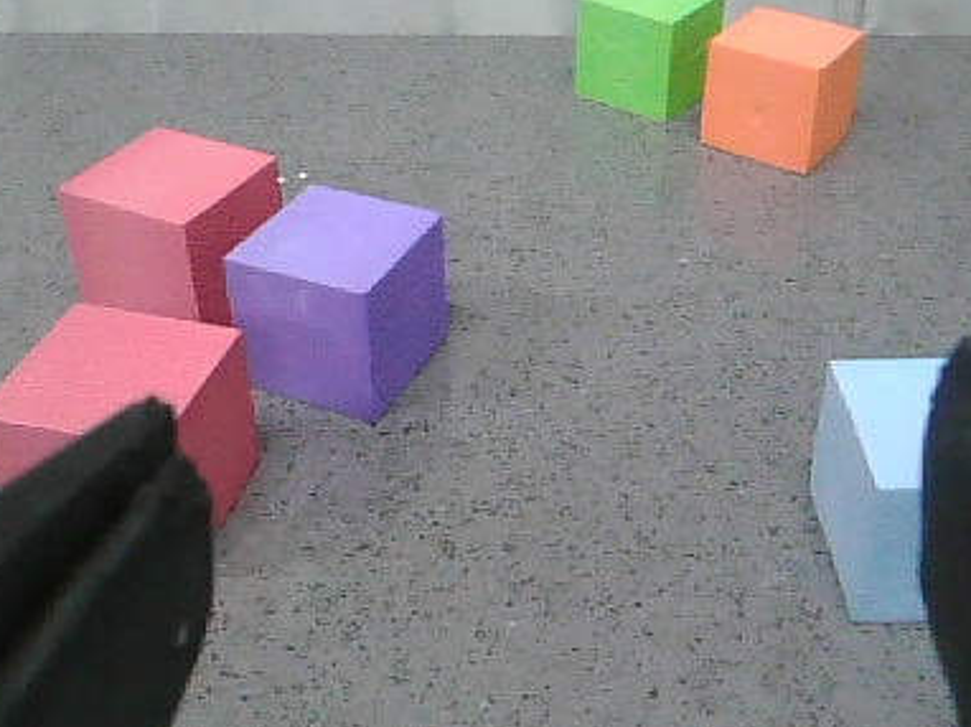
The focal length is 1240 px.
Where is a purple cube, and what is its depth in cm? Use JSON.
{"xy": [341, 308], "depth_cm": 44.5}
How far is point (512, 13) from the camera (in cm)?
77.8
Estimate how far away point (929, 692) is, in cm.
37.6
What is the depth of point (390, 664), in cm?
37.9
